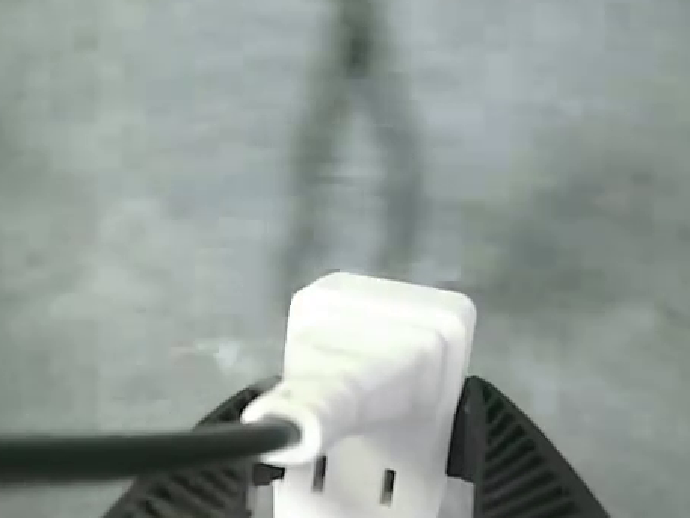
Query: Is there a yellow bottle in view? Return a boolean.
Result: False
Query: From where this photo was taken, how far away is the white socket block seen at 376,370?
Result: 11.3 cm
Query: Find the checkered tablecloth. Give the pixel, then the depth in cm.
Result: Not in the image
